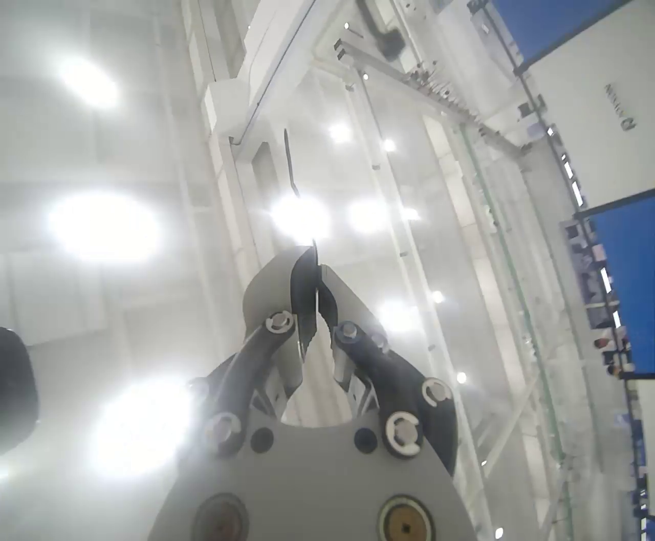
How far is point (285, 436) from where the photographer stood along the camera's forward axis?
0.06 meters

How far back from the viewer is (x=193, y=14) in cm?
468.4

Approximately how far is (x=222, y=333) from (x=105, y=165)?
3427 millimetres

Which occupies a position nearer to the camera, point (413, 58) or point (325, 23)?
point (325, 23)

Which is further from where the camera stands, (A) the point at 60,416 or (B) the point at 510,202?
(B) the point at 510,202

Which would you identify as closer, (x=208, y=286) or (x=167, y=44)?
(x=208, y=286)

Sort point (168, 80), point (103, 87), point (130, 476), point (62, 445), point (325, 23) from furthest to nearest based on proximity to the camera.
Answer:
1. point (168, 80)
2. point (103, 87)
3. point (325, 23)
4. point (130, 476)
5. point (62, 445)

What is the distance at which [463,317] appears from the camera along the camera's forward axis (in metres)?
4.68

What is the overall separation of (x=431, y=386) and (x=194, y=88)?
7140mm

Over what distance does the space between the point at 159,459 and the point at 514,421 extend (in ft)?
18.81

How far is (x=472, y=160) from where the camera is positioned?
16.384ft

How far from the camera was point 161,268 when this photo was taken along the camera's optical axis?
398.7 cm

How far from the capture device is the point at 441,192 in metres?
5.16

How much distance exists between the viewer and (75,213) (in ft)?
11.14

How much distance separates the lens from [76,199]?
344.3 centimetres

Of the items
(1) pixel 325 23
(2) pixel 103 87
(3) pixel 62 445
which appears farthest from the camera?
(2) pixel 103 87

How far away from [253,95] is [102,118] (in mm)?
2669

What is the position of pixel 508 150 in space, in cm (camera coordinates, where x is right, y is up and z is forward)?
(408.6, 257.1, 503.8)

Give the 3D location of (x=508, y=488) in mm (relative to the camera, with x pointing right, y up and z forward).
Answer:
(3330, -3816, 3880)

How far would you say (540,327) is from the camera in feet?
16.41

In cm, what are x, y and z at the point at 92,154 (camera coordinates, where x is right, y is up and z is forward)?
(-368.5, 187.2, 374.3)

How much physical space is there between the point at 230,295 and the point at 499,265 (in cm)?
544.8

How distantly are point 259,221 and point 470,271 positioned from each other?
465.1cm
